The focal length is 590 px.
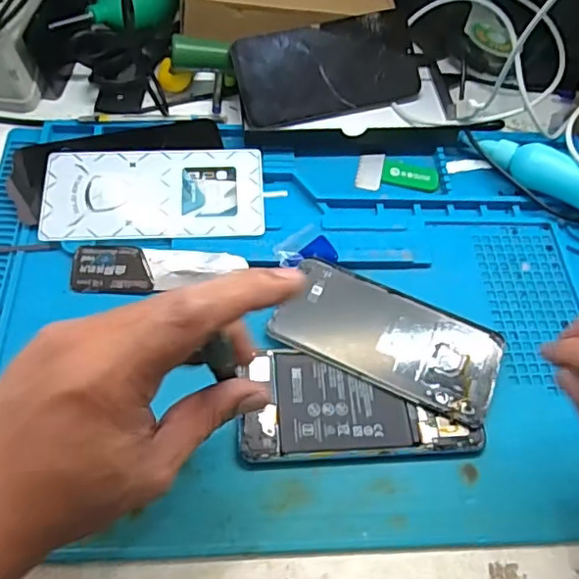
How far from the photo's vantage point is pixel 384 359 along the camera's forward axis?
1.272 feet

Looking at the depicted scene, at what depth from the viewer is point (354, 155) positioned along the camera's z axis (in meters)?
0.49

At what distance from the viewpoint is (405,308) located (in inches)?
16.02

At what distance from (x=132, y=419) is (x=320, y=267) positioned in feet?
0.70

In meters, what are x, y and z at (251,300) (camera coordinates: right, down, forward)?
(-0.015, 0.004, 0.239)

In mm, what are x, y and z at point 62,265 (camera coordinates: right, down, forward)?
(-159, -17, 412)

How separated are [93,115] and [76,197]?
9.4cm

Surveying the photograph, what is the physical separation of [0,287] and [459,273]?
1.066 feet

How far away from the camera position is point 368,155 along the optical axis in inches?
19.32

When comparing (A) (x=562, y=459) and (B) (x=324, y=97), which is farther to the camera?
(B) (x=324, y=97)

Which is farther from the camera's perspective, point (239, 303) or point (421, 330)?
point (421, 330)

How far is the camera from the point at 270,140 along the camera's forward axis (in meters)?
0.47

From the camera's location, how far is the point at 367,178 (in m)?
0.47

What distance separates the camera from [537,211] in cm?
46.9

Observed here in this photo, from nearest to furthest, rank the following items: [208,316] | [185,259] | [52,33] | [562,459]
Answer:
[208,316] → [562,459] → [185,259] → [52,33]

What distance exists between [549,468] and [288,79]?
0.34 m

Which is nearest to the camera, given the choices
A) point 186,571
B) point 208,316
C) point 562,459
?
point 208,316

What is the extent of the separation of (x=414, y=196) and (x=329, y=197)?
70mm

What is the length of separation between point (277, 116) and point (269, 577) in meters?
0.33

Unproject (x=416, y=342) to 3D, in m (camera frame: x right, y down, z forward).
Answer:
(0.085, 0.035, 0.394)

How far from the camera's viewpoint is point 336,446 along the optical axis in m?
0.36

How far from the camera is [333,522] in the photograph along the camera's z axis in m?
0.34
